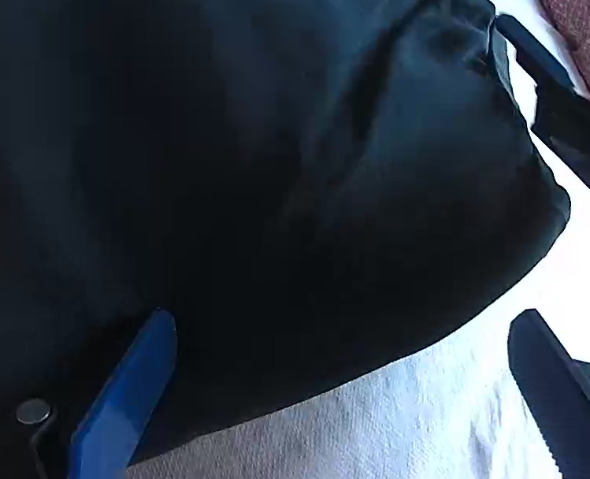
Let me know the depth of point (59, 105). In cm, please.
11.8 cm.

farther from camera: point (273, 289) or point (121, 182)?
Point (273, 289).

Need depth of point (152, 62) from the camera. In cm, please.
13.9 cm.

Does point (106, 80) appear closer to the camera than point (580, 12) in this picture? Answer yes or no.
Yes.

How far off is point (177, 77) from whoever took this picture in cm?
14.3 cm.

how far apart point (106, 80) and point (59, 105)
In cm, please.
1.8 cm.

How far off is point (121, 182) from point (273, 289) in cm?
5.7 cm.

